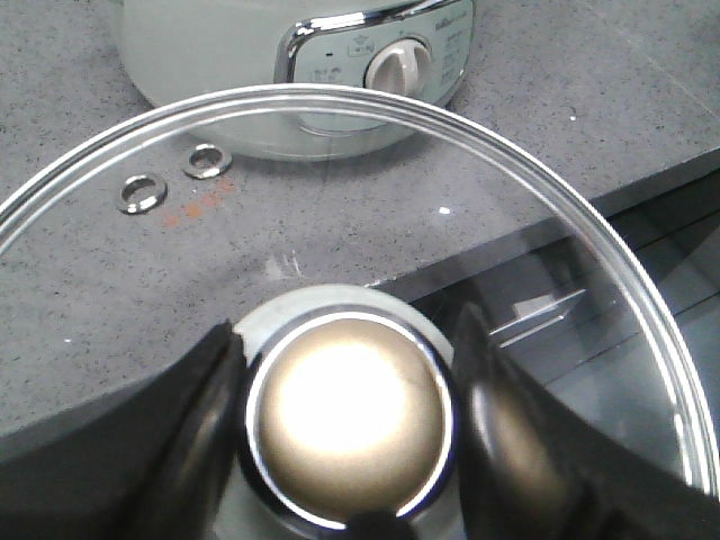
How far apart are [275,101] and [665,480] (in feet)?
0.557

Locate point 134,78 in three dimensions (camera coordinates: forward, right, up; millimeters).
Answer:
(346, -141, 104)

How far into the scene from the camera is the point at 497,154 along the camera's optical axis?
20.2 centimetres

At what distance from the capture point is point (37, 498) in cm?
6.1

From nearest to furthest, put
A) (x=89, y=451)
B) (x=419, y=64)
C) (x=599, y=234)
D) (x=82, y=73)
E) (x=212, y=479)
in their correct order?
(x=89, y=451) < (x=212, y=479) < (x=599, y=234) < (x=419, y=64) < (x=82, y=73)

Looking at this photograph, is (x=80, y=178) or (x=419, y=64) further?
(x=419, y=64)

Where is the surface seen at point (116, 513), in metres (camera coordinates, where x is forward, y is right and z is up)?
(0.062, -0.027, -0.030)

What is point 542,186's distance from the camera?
0.196 m

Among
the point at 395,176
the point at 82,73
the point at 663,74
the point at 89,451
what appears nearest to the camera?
the point at 89,451

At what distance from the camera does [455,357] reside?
11.7cm

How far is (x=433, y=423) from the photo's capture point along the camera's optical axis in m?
0.104

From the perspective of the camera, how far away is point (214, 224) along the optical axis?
0.339m

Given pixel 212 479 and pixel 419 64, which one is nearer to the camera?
pixel 212 479

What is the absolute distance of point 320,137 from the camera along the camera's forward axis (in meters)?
0.316

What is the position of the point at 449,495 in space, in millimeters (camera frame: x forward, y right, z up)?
(108, 17, -49)

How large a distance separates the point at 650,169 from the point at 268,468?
376 mm

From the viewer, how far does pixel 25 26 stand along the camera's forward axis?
0.433m

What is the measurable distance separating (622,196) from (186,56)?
0.303m

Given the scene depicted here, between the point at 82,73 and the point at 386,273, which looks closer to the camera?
the point at 386,273

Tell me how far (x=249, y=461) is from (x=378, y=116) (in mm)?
141

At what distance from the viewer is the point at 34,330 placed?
29.0 centimetres

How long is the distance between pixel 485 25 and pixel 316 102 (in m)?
0.330

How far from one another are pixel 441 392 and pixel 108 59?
40.8 cm
